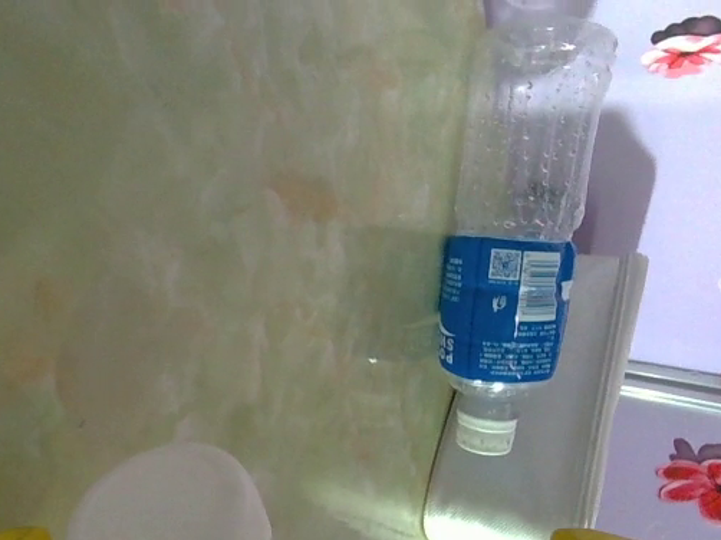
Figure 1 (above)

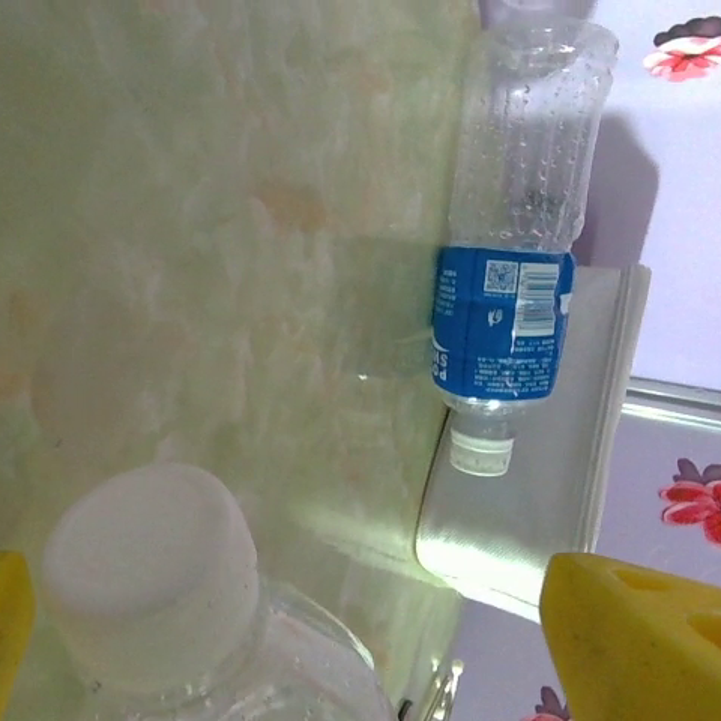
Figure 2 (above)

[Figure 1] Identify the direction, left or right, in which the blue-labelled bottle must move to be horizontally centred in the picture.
left
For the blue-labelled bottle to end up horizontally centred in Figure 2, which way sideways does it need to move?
left
